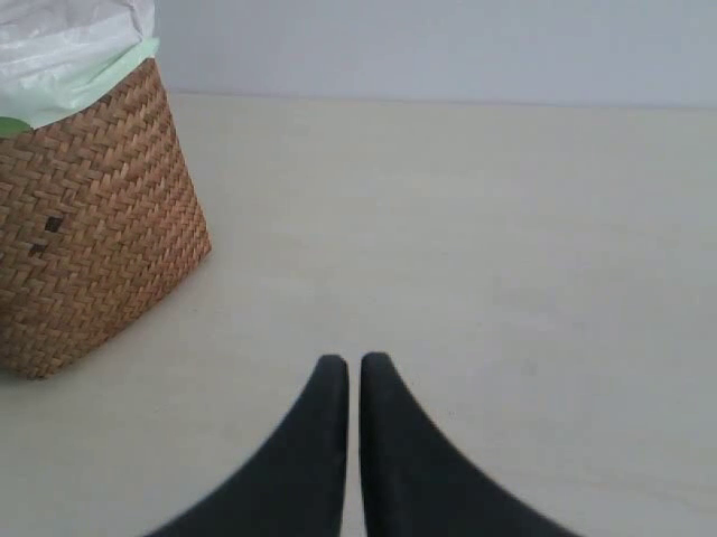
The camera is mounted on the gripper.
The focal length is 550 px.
Question: does point [92, 116] exceed 0.18m in distance from the camera
Answer: yes

Question: Taking 0.19m as the threshold, is the basket at [91, 235] beyond it from the camera?
Answer: yes

Question: Now determine: point [63, 385] or point [161, 520], which is farther from the camera?
Answer: point [63, 385]

Question: What's the distance from my viewpoint to point [490, 490]?
Answer: 0.069m

Question: Which one is closer to the lens, point [66, 90] or point [537, 273], in this image?
Answer: point [66, 90]

Question: Compute the depth of point [242, 189] in camera coordinates.
Answer: 0.536m

